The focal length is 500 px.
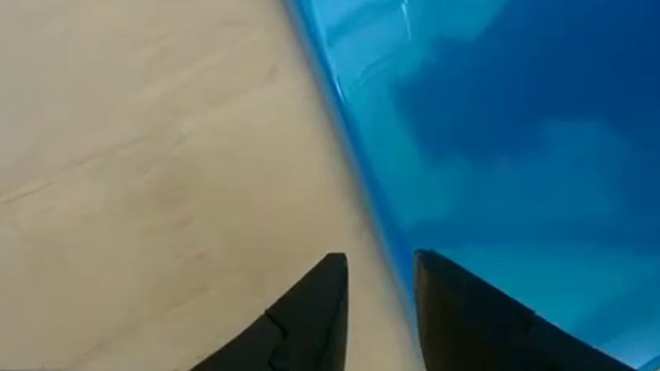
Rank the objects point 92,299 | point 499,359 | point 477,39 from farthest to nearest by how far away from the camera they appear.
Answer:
point 477,39
point 92,299
point 499,359

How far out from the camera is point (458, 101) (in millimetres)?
165

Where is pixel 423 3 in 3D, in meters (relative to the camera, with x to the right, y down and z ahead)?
(0.030, -0.059, 0.162)

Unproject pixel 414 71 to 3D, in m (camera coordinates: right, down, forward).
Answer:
(0.027, -0.037, 0.160)

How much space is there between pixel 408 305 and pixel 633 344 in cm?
9.3

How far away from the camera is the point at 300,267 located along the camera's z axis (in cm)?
14.9

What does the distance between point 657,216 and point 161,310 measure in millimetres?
179

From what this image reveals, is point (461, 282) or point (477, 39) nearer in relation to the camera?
point (461, 282)

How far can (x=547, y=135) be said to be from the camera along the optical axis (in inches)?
6.87

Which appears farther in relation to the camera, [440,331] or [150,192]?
[150,192]

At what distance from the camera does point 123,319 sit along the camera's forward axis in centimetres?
13.3

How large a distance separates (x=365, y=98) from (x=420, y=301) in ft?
0.25

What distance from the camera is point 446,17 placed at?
164 millimetres

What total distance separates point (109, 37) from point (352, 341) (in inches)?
4.45

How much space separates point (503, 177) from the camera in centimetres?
16.9

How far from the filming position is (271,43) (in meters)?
0.15

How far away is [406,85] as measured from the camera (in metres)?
0.16

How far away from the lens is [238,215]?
0.14 metres

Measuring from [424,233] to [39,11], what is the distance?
12.8cm

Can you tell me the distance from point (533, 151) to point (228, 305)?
0.11 meters

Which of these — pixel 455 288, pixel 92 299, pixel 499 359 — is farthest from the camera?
pixel 92 299

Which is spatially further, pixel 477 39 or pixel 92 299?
pixel 477 39

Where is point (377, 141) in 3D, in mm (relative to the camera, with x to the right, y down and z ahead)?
(15, -14, 156)
